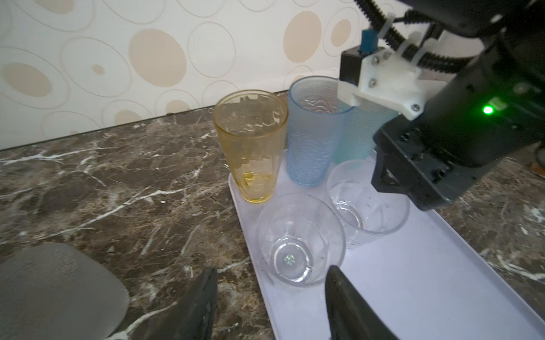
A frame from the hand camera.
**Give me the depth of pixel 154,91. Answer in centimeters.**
43.5 centimetres

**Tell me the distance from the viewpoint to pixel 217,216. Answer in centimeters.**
28.9 centimetres

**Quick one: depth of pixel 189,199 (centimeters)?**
30.6 centimetres

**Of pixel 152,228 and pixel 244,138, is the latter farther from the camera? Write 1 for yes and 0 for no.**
0

